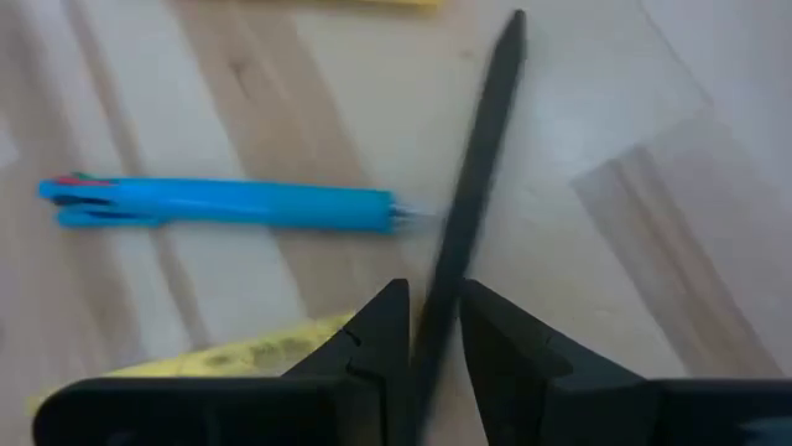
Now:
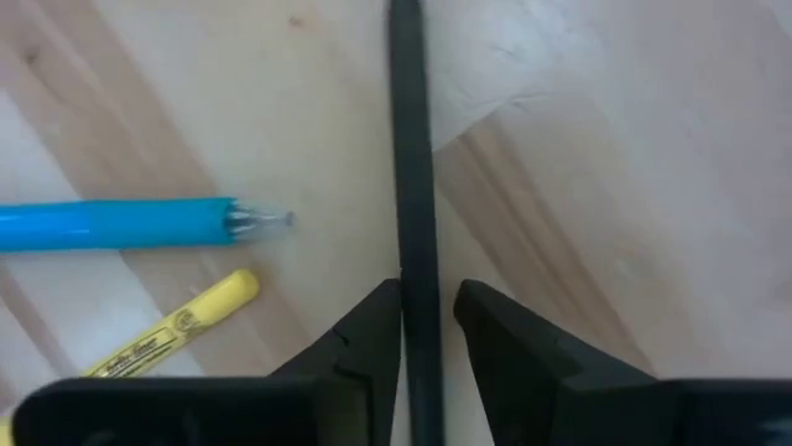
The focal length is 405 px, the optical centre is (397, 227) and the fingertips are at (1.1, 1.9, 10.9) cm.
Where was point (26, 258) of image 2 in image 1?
[193, 228]
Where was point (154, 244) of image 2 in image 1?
[317, 224]
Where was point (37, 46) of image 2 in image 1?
[245, 60]
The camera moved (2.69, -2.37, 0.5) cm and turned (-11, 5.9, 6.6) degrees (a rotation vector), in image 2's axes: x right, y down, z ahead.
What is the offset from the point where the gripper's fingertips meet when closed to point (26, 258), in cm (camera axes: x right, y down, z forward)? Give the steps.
Same point in image 1: (193, 228)
Lens distortion: small
Corrected for the turn = (193, 228) rotated by (11, -5.9, -6.6) degrees = (131, 175)
Disparity in x = 131 - 26 = 105 px
Pixels from centre = 131 - 397 = -266 px
Depth = (focal length × move right - pixels from centre × move ahead) / disparity = (405 × 2.69 - (-266) × 0.5) / 105 = (1089.45 - (-133)) / 105 = 1222.45 / 105 = 11.6 cm
Right of the camera ≈ -10.8 cm
Down from the camera ≈ 0.9 cm
Offset = (right, down, depth) - fingertips = (-10.8, 0.9, 11.6) - (1.1, 1.9, 10.9) = (-11.9, -1.0, 0.7) cm
Between the fingers? no
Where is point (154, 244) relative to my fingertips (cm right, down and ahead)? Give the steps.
Same point in image 1: (317, 224)
Lens distortion: small
Corrected for the turn = (317, 224) rotated by (11, -5.9, -6.6) degrees = (266, 156)
Disparity in x = 266 - 154 = 112 px
Pixels from centre = 266 - 397 = -131 px
Depth = (focal length × move right - pixels from centre × move ahead) / disparity = (405 × 2.69 - (-131) × 0.5) / 112 = (1089.45 - (-65.5)) / 112 = 1154.95 / 112 = 10.3 cm
Right of the camera = (x - centre x) × depth / focal length = (154 - 397) × 10.3 / 405 = -6.2 cm
Down from the camera = (y - centre y) × depth / focal length = (244 - 227) × 10.3 / 405 = 0.4 cm
Offset = (right, down, depth) - fingertips = (-6.2, 0.4, 10.3) - (1.1, 1.9, 10.9) = (-7.3, -1.5, -0.6) cm
Between the fingers? no
